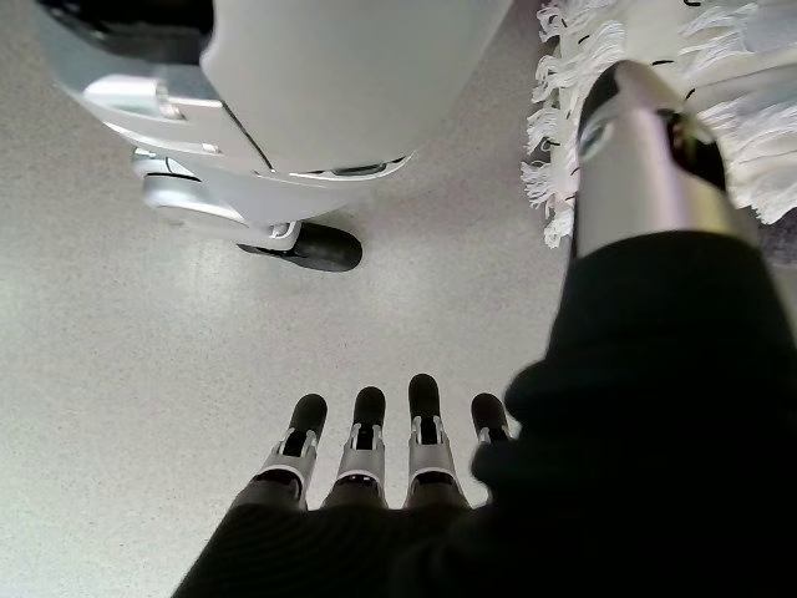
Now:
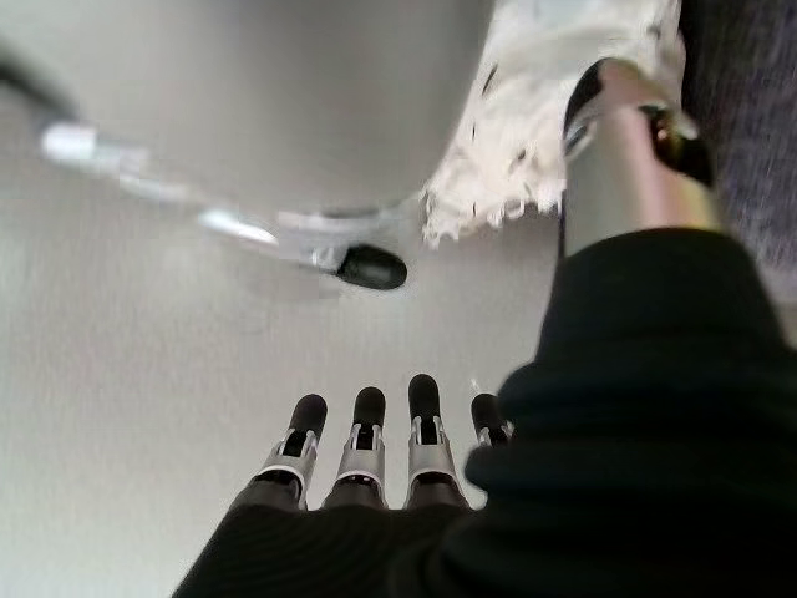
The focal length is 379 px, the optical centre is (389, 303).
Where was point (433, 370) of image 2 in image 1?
hidden
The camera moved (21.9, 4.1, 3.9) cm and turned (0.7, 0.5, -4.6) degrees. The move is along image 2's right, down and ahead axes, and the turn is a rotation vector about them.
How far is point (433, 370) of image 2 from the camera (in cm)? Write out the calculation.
Same point in image 1: hidden, so can't triangulate
Depth by eye ≈ 63.7 cm
